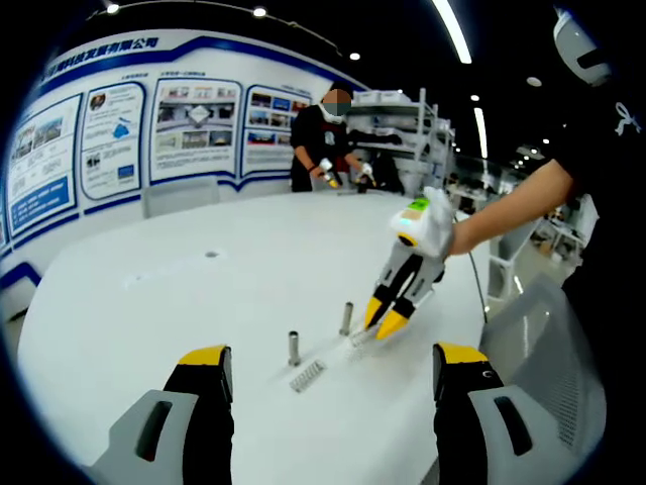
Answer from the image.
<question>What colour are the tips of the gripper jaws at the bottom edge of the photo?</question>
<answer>Yellow</answer>
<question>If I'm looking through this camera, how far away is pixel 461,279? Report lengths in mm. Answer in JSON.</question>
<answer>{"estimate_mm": 488}</answer>
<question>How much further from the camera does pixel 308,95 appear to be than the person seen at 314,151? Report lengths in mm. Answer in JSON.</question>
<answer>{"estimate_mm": 917}</answer>
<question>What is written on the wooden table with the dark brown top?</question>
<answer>The table's top is white, not dark brown.</answer>
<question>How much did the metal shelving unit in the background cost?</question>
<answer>Can't tell from the photo.</answer>
